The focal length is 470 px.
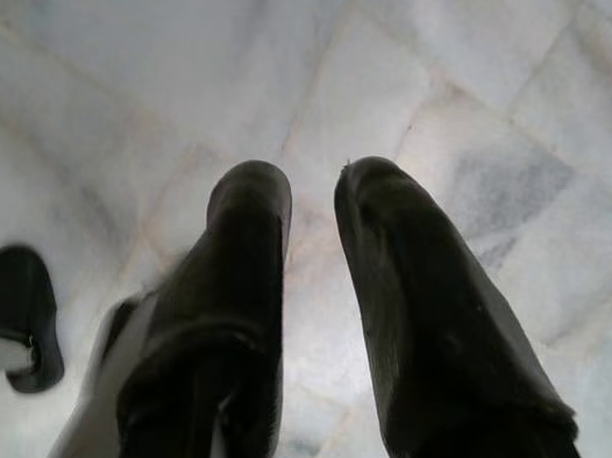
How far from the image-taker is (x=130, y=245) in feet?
2.007

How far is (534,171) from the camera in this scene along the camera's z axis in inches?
26.46

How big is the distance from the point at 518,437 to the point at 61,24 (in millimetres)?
670

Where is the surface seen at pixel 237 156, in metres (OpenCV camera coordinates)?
(-0.090, -0.096, 0.620)

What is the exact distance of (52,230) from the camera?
597mm

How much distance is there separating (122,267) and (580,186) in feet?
2.148

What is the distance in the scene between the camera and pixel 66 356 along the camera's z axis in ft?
2.003

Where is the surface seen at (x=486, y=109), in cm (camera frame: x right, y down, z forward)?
(25.1, -16.6, 65.5)

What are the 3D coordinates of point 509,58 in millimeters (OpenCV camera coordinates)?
(281, -237, 654)

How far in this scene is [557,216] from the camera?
68.3 centimetres

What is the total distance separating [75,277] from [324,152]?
36.5 centimetres

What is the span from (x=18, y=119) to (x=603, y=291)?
84.8 centimetres

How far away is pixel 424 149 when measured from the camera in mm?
648

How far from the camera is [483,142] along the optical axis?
2.160 ft

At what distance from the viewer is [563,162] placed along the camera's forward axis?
2.221 feet

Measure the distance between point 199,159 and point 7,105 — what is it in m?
0.241

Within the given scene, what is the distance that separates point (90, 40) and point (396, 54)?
1.288 feet

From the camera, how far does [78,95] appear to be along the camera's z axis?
58.8 centimetres
